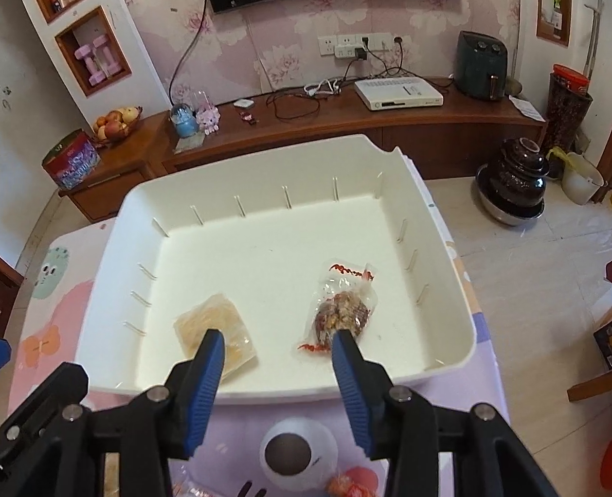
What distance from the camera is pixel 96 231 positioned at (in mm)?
427

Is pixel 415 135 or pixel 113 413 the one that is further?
pixel 415 135

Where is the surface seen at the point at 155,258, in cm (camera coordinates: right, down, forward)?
(-19.3, 1.3, 35.0)

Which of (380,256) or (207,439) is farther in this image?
(380,256)

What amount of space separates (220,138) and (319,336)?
41.62 inches

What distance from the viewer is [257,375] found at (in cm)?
25.4

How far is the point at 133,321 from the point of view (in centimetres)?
28.2

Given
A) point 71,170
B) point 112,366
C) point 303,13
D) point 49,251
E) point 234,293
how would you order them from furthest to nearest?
point 303,13 > point 71,170 > point 49,251 > point 234,293 > point 112,366

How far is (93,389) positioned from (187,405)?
0.611 ft

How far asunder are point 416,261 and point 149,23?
4.662 feet

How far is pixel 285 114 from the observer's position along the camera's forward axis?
3.715ft

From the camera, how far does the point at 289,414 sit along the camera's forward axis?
0.758 feet

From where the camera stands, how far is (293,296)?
11.84 inches

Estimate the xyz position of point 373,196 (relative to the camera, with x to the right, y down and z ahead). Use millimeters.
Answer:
(85, -64, 361)

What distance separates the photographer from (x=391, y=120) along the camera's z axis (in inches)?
40.43

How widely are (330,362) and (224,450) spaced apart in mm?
129

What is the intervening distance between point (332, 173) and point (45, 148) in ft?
8.763

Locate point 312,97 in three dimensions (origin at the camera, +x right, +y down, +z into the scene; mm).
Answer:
(39, -663, 1190)

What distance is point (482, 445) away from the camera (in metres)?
0.054

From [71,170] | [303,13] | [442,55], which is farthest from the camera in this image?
[442,55]

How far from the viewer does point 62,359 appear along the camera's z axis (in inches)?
11.22

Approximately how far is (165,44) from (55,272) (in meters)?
1.165

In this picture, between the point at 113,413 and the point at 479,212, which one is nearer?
the point at 113,413
